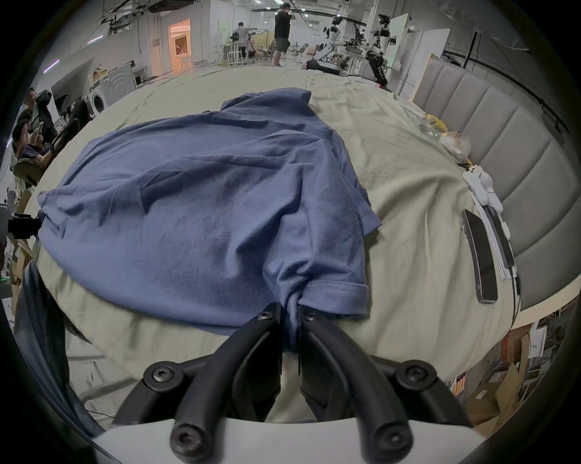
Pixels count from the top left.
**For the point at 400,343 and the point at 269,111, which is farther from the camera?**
the point at 269,111

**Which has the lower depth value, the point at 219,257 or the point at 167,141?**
the point at 219,257

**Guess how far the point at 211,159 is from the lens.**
~15.9 centimetres

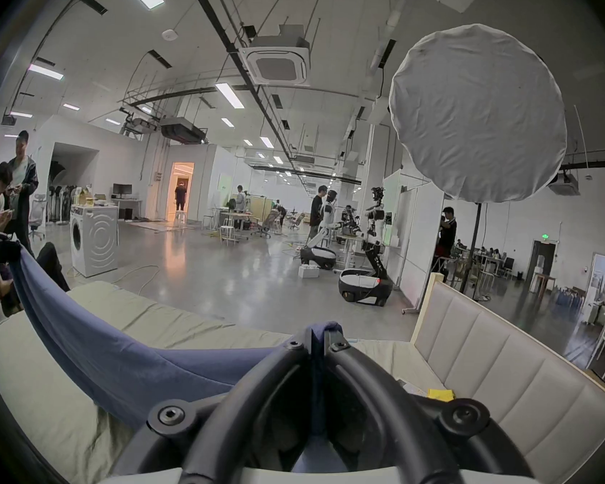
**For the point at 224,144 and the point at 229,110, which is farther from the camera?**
the point at 224,144

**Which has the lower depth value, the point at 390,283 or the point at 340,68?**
the point at 390,283

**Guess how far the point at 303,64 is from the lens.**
~232.5 centimetres

